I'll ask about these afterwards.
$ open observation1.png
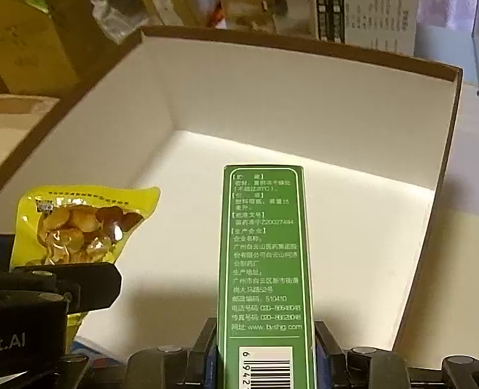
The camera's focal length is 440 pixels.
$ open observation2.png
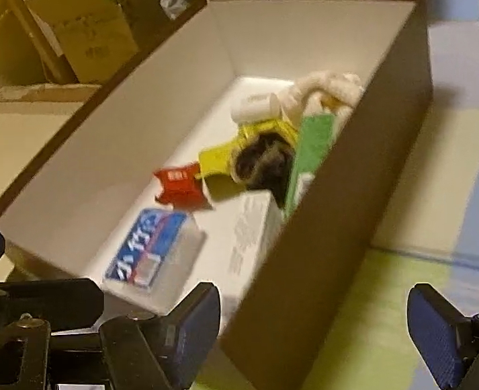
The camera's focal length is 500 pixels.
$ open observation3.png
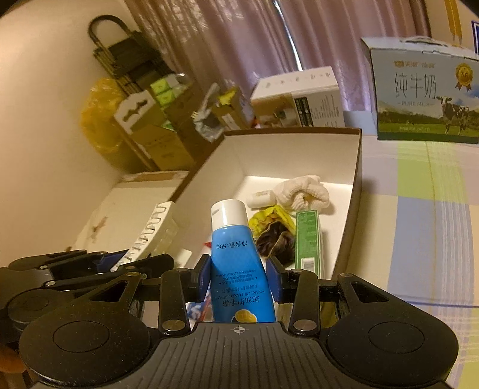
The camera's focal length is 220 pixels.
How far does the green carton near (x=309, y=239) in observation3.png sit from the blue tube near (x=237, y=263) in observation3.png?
0.150 metres
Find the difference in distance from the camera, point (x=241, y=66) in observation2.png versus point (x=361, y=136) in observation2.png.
0.226 metres
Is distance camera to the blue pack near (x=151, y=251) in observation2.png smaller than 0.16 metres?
no
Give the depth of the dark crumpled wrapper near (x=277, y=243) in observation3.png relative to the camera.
0.270 metres
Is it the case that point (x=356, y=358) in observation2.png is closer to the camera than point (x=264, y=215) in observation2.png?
yes
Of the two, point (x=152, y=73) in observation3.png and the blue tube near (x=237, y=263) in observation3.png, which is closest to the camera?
the blue tube near (x=237, y=263) in observation3.png
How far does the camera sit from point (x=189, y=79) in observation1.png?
0.323 metres
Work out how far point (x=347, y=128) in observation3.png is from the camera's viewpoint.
0.257 metres
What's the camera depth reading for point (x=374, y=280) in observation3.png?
0.230 metres
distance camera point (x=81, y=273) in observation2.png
0.441 metres
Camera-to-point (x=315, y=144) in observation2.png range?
0.371 metres
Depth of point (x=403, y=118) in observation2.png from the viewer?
0.369 metres
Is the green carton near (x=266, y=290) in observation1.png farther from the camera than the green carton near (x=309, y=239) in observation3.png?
no
